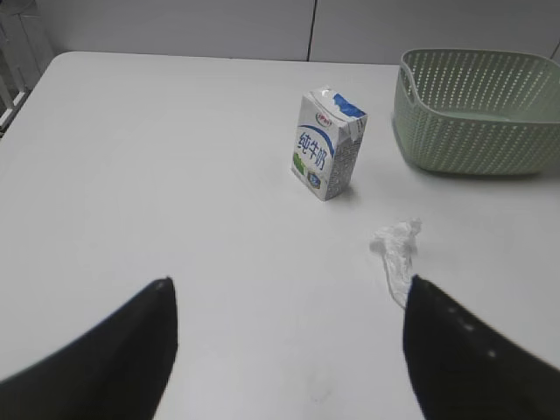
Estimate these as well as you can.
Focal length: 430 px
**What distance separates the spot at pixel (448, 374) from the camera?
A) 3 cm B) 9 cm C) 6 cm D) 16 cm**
B

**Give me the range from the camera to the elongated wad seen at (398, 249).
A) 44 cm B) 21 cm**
A

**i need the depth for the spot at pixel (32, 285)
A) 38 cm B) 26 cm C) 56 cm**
A

